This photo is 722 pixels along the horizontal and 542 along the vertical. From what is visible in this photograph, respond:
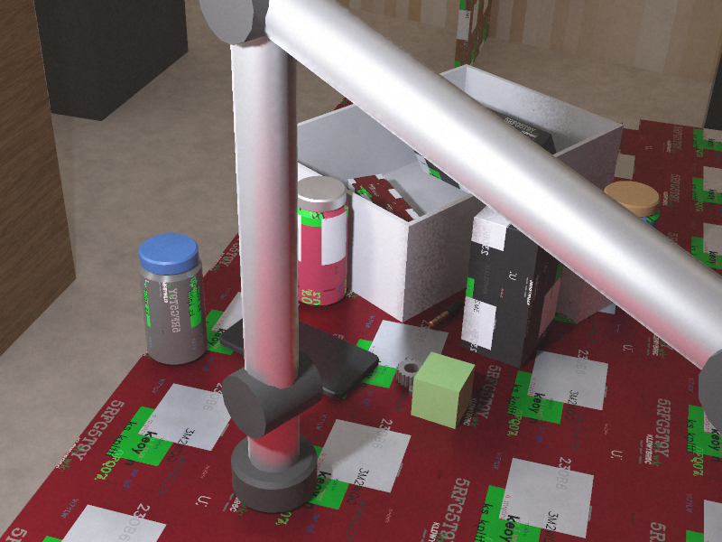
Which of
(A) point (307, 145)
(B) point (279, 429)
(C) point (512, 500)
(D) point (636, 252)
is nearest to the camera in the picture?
(D) point (636, 252)

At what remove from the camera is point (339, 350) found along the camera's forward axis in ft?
3.310

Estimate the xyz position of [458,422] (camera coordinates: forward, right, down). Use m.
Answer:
(0.934, 0.093, 0.143)

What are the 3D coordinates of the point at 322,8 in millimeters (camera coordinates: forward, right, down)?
(584, -23, -155)

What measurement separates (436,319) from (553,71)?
297.6cm

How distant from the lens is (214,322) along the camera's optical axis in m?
1.057

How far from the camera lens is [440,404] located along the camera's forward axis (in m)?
0.919

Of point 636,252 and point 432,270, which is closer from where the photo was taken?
point 636,252

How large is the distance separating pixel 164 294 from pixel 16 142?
1.398 meters

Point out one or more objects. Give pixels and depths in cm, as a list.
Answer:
- cube [442, 389]: 90.9 cm
- jar [322, 240]: 103.3 cm

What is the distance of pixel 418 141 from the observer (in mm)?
554

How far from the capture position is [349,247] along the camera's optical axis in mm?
1087

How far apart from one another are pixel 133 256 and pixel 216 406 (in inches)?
69.62

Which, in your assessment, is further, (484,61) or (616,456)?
(484,61)

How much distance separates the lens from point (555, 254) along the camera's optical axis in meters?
0.521

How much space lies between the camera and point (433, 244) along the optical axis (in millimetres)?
1045

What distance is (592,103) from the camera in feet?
11.785

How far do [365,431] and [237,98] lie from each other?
38.7cm
